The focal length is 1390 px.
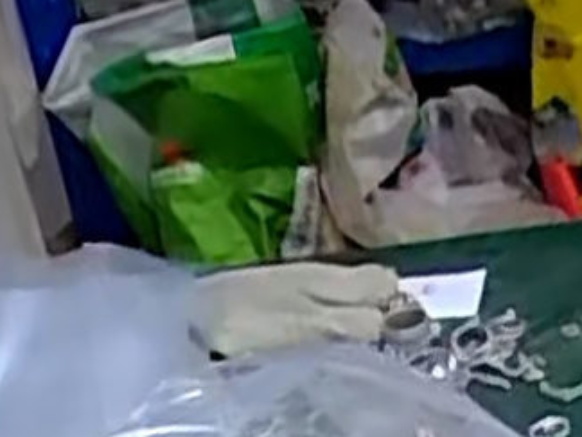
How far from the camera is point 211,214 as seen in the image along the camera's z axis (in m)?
1.78

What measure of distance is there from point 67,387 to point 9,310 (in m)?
0.06

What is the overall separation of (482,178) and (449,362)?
1127mm

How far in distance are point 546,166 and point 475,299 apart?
93.3 centimetres

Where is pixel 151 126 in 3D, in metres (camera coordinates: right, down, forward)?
(-0.174, -0.114, 1.792)

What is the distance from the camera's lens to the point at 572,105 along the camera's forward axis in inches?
68.01

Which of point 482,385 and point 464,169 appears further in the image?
point 464,169

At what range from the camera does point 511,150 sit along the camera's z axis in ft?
6.21

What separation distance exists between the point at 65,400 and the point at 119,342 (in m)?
0.04

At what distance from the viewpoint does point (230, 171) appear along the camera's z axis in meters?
1.74

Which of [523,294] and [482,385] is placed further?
[523,294]

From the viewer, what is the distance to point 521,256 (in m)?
0.87

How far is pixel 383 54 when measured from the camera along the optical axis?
175.8 cm

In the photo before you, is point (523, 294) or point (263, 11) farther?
point (263, 11)

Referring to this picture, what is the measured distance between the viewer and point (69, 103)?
1.86 meters

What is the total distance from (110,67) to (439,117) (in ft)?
1.46

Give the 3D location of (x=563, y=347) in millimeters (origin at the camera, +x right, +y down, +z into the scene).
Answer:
(151, 71, 761)

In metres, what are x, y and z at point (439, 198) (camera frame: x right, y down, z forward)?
(0.186, -0.025, 1.751)

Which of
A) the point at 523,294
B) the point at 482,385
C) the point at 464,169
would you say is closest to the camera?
the point at 482,385

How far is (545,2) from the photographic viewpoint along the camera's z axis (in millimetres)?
1625

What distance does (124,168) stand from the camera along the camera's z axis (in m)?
1.80

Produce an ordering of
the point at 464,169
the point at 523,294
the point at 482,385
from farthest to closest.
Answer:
the point at 464,169
the point at 523,294
the point at 482,385

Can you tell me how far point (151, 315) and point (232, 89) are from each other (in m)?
0.95
